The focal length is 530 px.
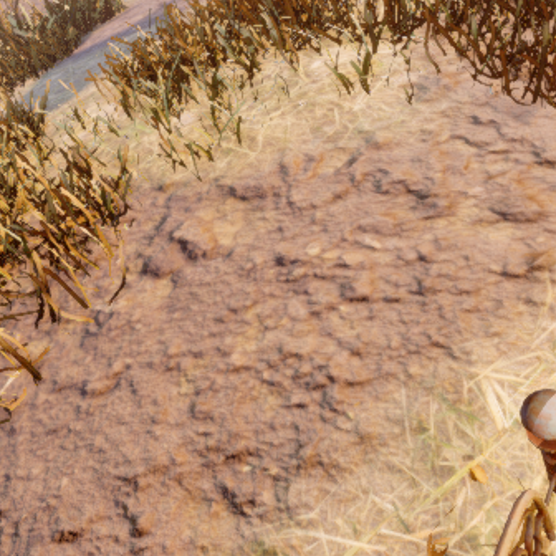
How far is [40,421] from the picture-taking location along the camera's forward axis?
266 cm

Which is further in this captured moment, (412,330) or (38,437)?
(38,437)

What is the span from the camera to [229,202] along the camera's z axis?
11.4 ft

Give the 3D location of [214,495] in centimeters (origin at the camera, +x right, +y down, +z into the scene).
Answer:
(-24, 84, 204)

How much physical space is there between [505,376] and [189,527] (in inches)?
53.0

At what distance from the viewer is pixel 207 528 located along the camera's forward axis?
1.97m

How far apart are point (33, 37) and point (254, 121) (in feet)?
25.6

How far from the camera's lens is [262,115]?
4040 mm

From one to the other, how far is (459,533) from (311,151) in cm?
256

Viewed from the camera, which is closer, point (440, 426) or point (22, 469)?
point (440, 426)

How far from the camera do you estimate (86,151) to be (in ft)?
13.8

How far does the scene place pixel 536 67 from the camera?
10.6ft

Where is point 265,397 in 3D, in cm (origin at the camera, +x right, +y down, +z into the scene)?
(-4, 51, 223)

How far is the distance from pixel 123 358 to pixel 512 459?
1.88 m

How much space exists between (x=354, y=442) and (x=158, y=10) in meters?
8.83

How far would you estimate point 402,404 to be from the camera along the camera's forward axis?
2.04 m

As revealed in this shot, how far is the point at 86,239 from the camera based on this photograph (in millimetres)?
3680

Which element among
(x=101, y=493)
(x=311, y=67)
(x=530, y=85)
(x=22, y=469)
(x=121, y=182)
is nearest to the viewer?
(x=101, y=493)

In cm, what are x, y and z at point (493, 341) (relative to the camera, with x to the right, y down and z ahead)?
(90, 27, 211)

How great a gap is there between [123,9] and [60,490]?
10.9m

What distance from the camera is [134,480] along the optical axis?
2172mm

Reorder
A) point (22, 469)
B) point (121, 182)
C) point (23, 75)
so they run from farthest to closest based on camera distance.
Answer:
1. point (23, 75)
2. point (121, 182)
3. point (22, 469)
